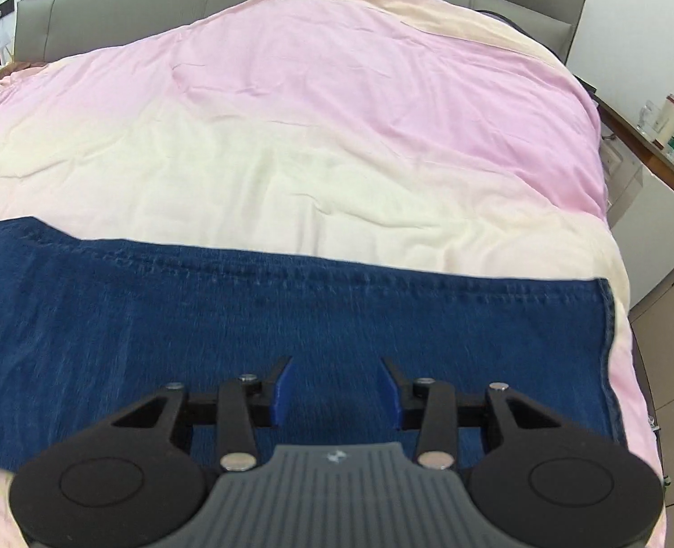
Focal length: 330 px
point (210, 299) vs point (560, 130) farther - Point (560, 130)
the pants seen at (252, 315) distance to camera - 216 mm
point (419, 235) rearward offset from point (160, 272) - 72 mm
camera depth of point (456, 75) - 443 mm
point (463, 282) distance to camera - 246 mm
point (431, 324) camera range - 227 mm
